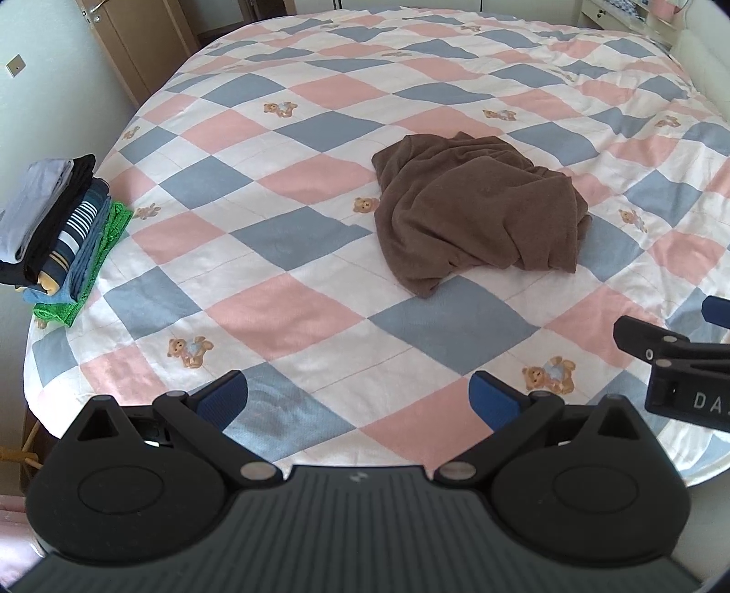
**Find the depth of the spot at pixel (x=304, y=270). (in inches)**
I'd say 18.8 in.

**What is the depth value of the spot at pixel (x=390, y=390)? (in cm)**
The camera is 38.1 cm from the spot at pixel (x=390, y=390).

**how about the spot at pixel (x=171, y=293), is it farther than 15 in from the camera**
yep

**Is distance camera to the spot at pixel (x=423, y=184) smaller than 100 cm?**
yep

